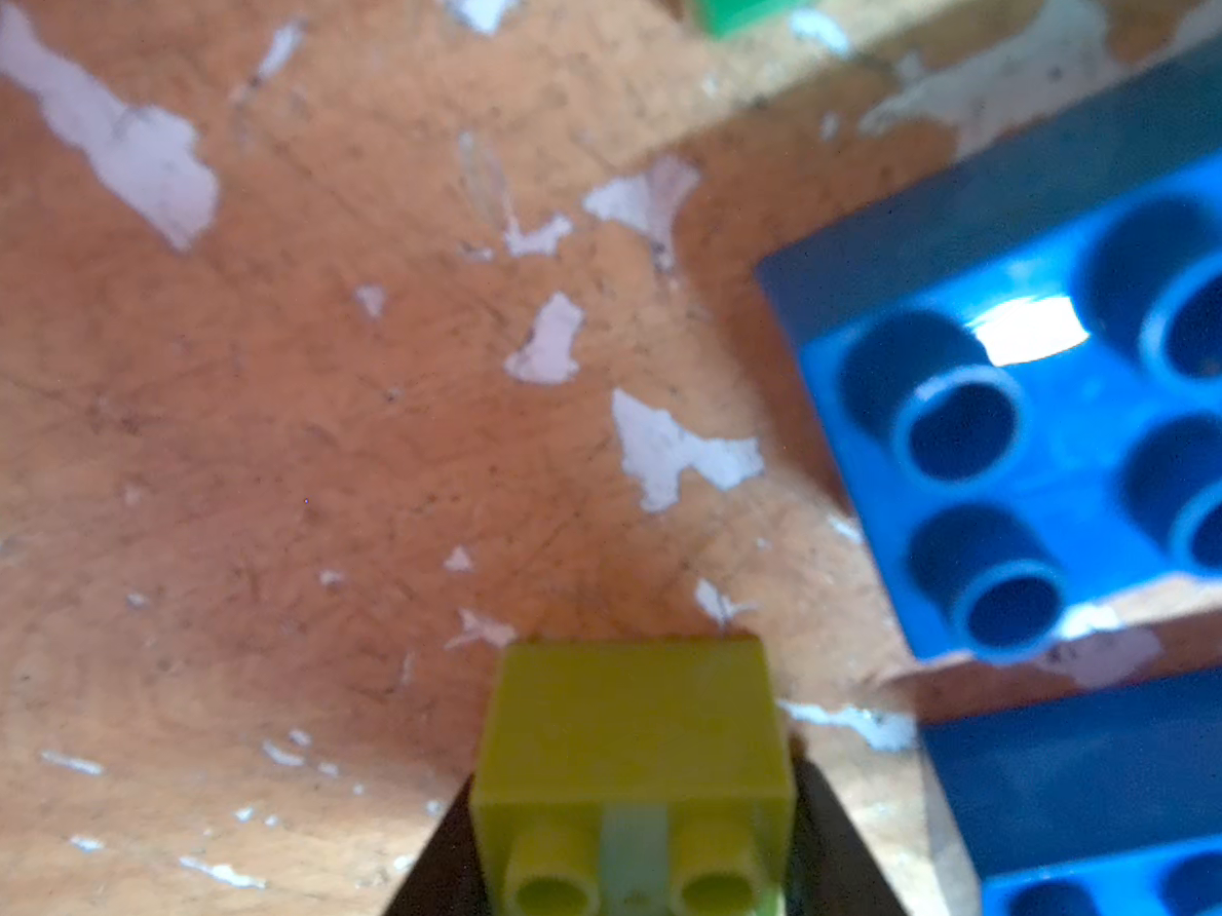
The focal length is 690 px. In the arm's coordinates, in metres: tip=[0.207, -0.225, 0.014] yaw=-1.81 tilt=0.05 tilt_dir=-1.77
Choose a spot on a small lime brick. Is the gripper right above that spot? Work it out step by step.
Small lime brick: at (628, 731)
Spot straight below the gripper: (642, 802)
Error right in the picture ≈ -0.001 m
Error up in the picture ≈ 0.026 m
Picture right, in the arm's axes = (cos(yaw), sin(yaw)) = (cos(-1.81), sin(-1.81)) = (-0.237, -0.972)
Picture up, in the arm's axes = (-sin(yaw), cos(yaw)) = (0.972, -0.237)
Move = error right × picture right + error up × picture up = -0.001 × (-0.237, -0.972) + 0.026 × (0.972, -0.237) = (0.026, -0.005) m
Target = tip + move = (0.207, -0.225) + (0.026, -0.005) = (0.233, -0.230) m
Distance to move = √(0.026² + (-0.005)²) = 0.026 m
Lined up (within 0.02 m)? 0.026 ≥ 0.02, so no
